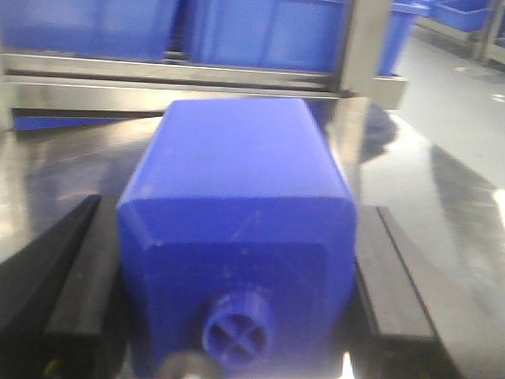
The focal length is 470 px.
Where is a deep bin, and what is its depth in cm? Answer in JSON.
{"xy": [238, 219], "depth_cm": 8.1}
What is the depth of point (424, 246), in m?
0.485
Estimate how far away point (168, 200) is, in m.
0.082
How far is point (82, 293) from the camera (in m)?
0.081
